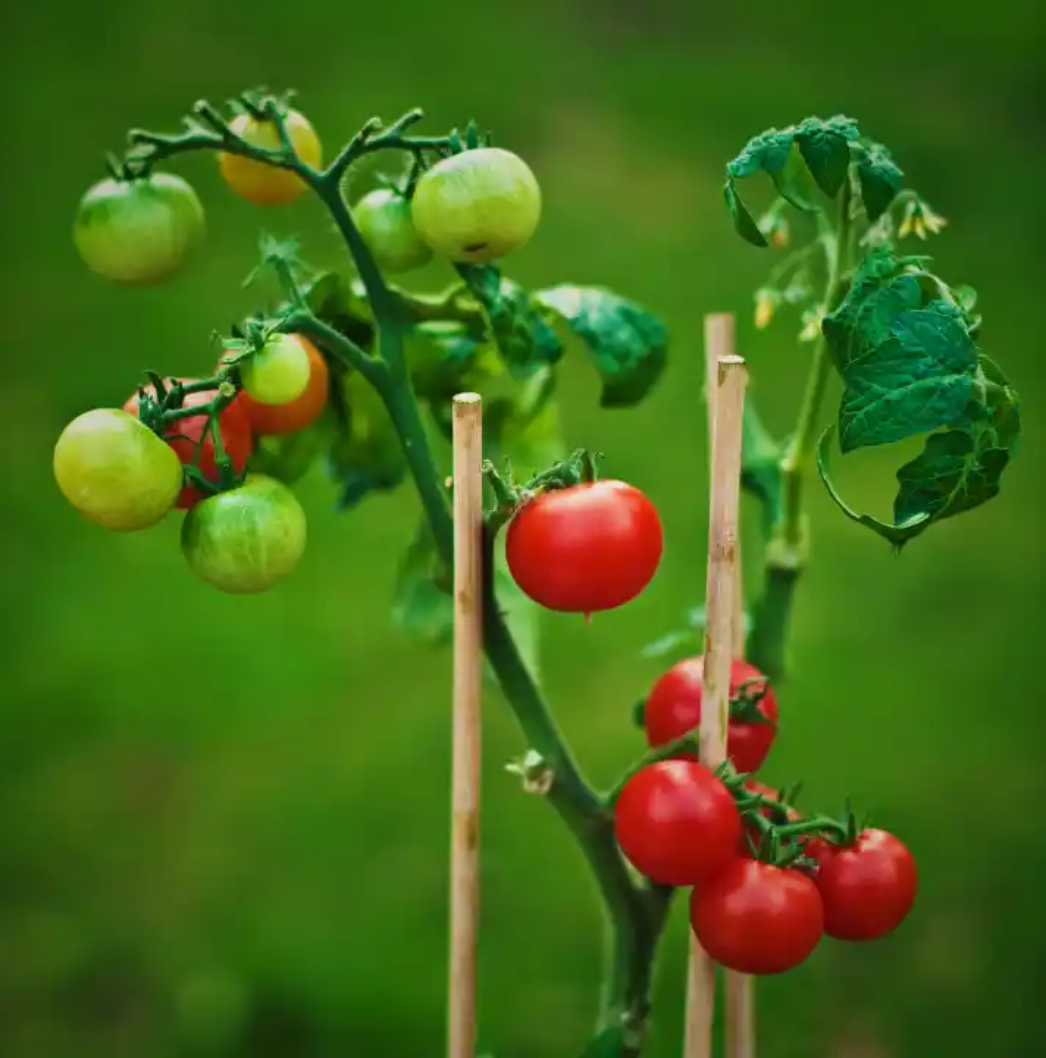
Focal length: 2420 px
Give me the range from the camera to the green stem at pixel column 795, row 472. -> 53.8 centimeters
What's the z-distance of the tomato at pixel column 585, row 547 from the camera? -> 47.5 centimeters
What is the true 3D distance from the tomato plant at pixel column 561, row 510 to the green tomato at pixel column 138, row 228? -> 10.8 centimeters
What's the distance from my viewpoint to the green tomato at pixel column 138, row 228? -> 50.3 centimeters
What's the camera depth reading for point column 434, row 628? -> 55.4 centimeters
